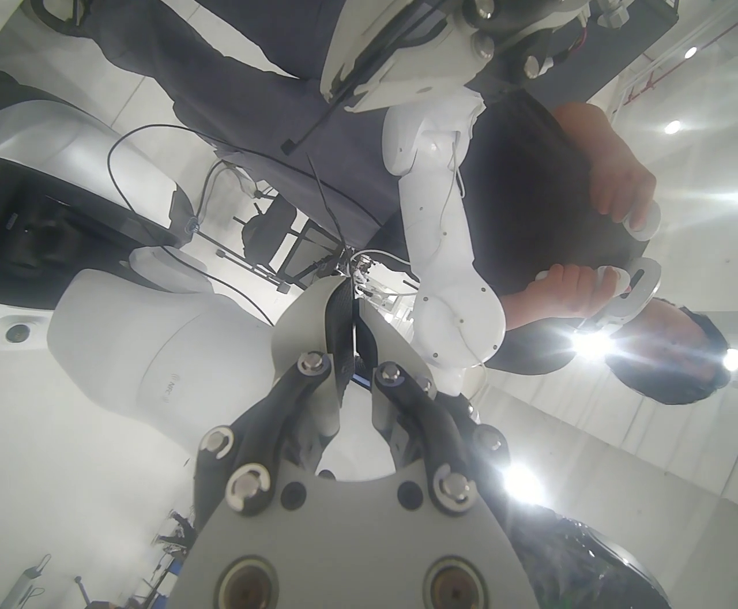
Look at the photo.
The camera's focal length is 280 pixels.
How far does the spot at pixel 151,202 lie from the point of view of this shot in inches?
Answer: 28.6
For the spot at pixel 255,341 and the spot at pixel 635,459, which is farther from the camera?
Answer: spot at pixel 635,459
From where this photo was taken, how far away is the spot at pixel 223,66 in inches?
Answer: 21.6
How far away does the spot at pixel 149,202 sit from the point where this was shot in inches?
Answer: 28.3
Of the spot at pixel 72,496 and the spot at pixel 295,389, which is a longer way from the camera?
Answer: spot at pixel 72,496
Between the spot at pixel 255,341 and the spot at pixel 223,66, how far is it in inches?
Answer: 23.4
